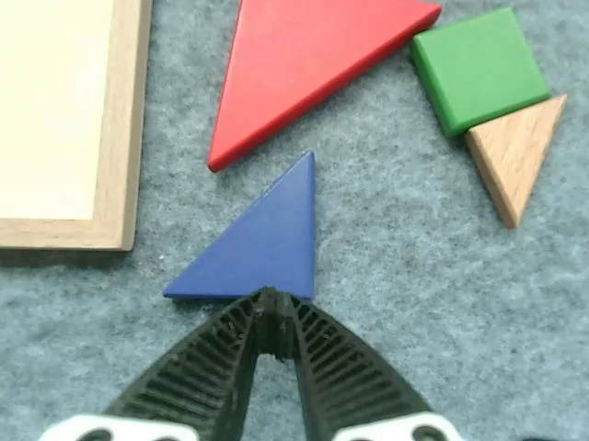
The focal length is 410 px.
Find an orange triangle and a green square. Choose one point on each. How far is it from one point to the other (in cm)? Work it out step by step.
Orange triangle: at (508, 144), depth ≈ 13.2 cm
Green square: at (479, 73), depth ≈ 13.5 cm
Difference across the image ≈ 2.5 cm
Depth difference = 13.5 − 13.2 = 0.3 cm
Straight-line distance = √(difference across the image² + depth difference²) = √(2.5² + 0.3²) = 2.5 cm
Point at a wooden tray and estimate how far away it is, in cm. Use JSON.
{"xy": [75, 55], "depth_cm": 14.3}
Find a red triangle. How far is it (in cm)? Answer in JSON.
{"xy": [299, 50], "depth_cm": 13.4}
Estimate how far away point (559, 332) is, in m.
0.131
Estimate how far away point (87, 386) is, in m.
0.130
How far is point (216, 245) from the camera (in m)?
0.127
